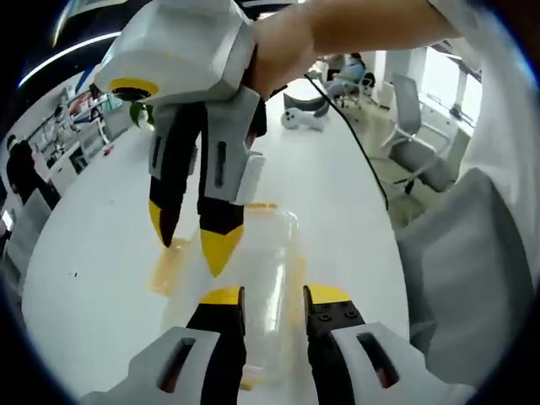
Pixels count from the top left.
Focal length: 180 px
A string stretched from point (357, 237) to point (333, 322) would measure 20.3 cm.
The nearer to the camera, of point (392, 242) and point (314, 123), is point (392, 242).
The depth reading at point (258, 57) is 8.1 cm.
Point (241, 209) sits 11.2 cm from the camera.
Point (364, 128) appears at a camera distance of 232.3 cm.
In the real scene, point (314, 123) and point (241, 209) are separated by 47.1 cm, point to point.
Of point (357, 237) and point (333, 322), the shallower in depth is point (333, 322).
